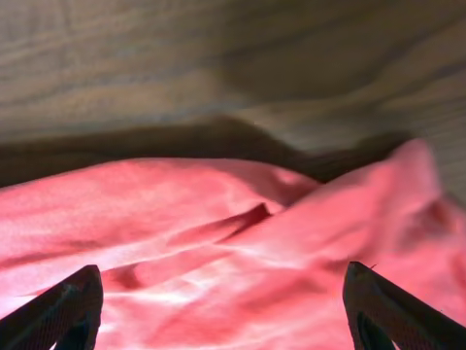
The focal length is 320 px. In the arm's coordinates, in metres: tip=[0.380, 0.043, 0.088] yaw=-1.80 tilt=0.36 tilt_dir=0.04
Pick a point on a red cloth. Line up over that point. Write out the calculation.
Red cloth: pixel (219, 239)
Spot straight below the gripper: (235, 224)
Error right in the picture ≈ -0.008 m
Error up in the picture ≈ -0.009 m
Picture right, in the arm's axes = (cos(yaw), sin(yaw)) = (cos(-1.80), sin(-1.80)) = (-0.227, -0.974)
Picture up, in the arm's axes = (-sin(yaw), cos(yaw)) = (0.974, -0.227)
Move = error right × picture right + error up × picture up = -0.008 × (-0.227, -0.974) + (-0.009) × (0.974, -0.227) = (-0.007, 0.010) m
Target = tip + move = (0.380, 0.043) + (-0.007, 0.010) = (0.373, 0.053) m
Distance to move = √((-0.007)² + 0.010²) = 0.012 m
Already lined up (within 0.02 m)? 0.012 < 0.02, so yes
